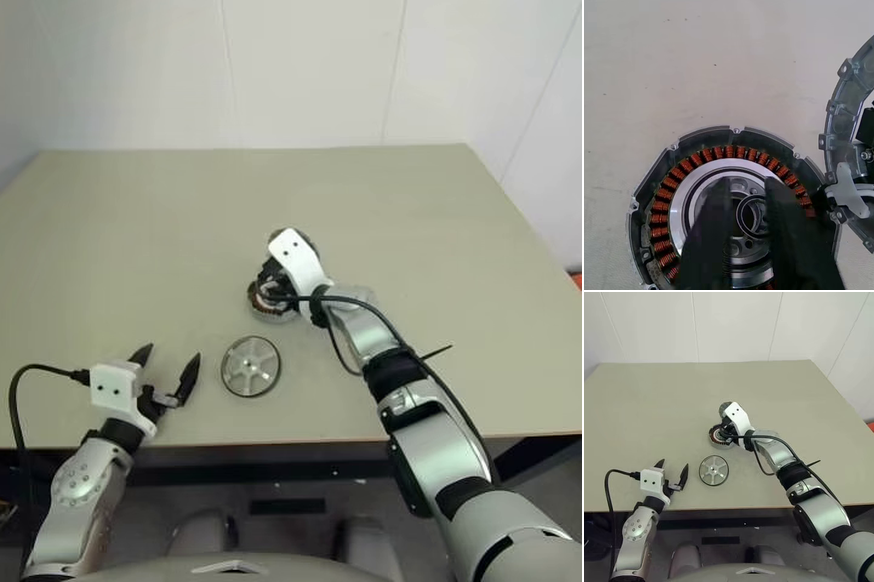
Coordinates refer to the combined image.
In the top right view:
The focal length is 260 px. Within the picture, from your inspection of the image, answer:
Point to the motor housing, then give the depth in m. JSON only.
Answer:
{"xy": [677, 180], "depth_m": 0.123}

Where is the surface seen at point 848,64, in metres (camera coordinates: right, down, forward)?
(0.048, -0.033, 0.105)

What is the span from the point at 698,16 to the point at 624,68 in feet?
0.314

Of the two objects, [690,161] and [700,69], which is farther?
[700,69]

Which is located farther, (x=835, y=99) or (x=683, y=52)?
(x=683, y=52)

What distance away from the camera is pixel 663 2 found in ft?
0.820

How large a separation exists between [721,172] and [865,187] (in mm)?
61

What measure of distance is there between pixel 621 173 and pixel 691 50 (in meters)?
0.122

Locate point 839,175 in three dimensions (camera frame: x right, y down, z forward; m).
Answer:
(0.048, 0.013, 0.112)

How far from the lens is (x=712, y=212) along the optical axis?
0.078 meters

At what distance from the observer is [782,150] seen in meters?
0.136

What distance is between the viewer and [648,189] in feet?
0.381

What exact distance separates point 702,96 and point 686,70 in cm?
3.0

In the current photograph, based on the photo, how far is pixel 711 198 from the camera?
0.275ft

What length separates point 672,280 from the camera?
0.099 m

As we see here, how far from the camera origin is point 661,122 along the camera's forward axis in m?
0.168

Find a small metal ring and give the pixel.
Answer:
[753,216]

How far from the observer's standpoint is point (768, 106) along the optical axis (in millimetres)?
188

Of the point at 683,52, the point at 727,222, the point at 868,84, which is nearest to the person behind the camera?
the point at 727,222
